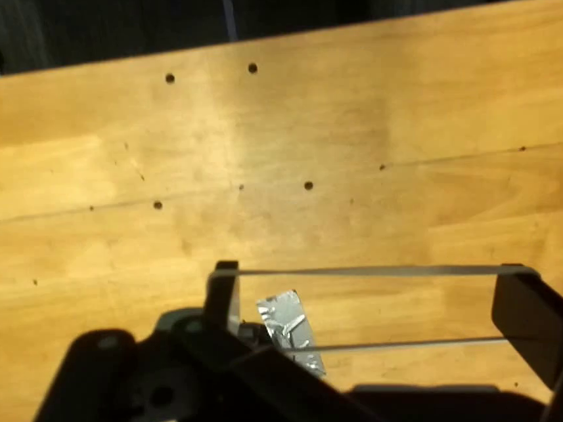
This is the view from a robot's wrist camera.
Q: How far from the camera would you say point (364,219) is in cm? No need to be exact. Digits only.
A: 52
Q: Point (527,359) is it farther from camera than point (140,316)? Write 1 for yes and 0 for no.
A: 0
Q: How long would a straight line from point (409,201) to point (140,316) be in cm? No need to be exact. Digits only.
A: 33
